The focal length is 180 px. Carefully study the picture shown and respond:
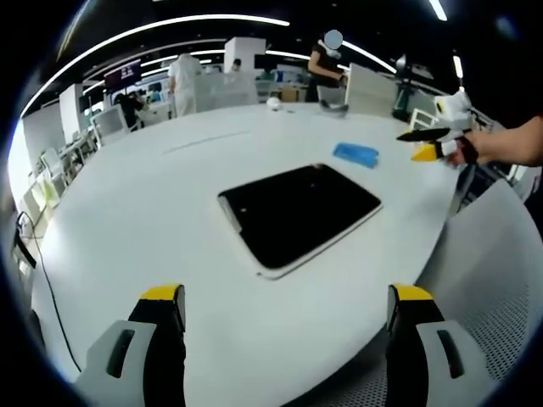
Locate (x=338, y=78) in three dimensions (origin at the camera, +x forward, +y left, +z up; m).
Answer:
(1.208, -0.486, 1.115)

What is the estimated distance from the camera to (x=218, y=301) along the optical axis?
0.495 feet

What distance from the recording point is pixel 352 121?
82.5 centimetres

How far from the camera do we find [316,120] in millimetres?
732

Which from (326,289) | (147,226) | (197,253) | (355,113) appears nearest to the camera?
(326,289)

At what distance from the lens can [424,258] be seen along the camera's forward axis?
0.631ft

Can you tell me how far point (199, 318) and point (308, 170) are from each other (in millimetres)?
306

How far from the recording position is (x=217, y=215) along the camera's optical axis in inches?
9.54

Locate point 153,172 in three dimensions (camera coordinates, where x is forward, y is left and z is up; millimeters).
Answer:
(338, 301, 82)

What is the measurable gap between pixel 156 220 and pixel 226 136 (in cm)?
37.9

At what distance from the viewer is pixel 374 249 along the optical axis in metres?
0.208

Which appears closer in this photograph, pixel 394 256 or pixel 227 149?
pixel 394 256

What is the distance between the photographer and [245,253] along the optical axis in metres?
0.198

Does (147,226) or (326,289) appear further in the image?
(147,226)

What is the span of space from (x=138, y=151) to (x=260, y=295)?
2.055 feet

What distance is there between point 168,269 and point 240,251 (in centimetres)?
9.1

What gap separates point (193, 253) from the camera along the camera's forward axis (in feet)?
0.628

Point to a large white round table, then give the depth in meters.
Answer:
[153,212], 0.239 meters
